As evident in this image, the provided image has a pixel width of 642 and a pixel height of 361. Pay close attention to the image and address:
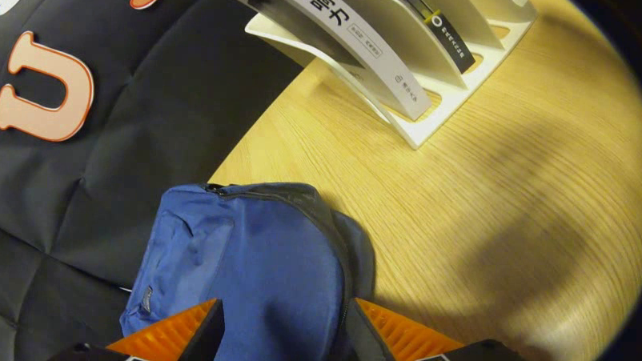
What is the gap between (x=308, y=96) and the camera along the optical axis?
0.46 meters

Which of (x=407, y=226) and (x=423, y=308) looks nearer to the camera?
(x=423, y=308)

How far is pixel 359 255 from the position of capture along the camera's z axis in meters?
0.19

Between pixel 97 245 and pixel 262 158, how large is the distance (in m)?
0.61

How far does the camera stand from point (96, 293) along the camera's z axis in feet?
1.45

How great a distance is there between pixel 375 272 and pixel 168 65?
566mm

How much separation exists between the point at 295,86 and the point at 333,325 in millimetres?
534

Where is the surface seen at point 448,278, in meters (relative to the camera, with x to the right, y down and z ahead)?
(0.089, 0.071, 0.146)

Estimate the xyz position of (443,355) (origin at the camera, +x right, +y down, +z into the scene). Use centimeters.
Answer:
(5.1, 7.1, 6.6)

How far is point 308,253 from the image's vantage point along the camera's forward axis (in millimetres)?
172

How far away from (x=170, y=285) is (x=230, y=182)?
299 millimetres

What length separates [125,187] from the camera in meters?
0.54

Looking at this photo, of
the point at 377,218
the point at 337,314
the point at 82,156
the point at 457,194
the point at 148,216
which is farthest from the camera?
the point at 148,216

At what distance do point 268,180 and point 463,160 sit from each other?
0.962 ft

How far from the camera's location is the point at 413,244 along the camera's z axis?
0.18m

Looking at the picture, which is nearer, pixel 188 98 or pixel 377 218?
pixel 377 218

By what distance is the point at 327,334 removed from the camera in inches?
5.08

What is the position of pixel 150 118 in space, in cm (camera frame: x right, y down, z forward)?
(-38.2, -17.4, 48.2)

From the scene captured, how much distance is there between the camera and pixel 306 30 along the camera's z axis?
219 mm

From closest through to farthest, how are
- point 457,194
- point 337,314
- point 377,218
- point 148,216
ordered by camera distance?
point 337,314 < point 457,194 < point 377,218 < point 148,216

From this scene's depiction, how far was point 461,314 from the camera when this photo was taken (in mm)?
125

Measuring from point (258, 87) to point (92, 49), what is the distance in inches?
16.22

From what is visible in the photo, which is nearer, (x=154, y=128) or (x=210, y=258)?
(x=210, y=258)
